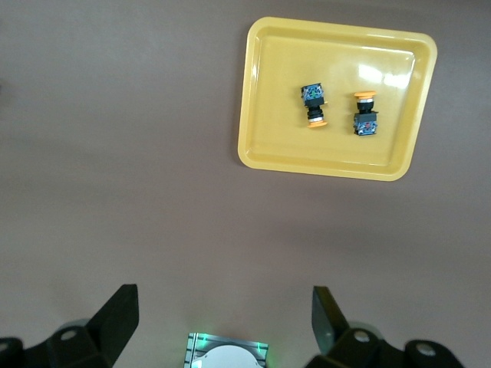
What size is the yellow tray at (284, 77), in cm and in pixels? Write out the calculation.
Actual size ≈ 33.3 cm
Edge pixels: (242, 90), (423, 108)
Size in the image = √((423 − 242)² + (108 − 90)²) = 182 px
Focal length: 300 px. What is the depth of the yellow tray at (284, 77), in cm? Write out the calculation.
Distance = focal length × actual size ÷ size in the image = 300 × 33.3 ÷ 182 = 54.9 cm
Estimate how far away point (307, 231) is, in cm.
63.3
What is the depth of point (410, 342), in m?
0.100
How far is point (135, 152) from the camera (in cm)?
58.9
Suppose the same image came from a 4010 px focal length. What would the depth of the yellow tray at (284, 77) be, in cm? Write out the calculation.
Distance = focal length × actual size ÷ size in the image = 4010 × 33.3 ÷ 182 = 733.7 cm
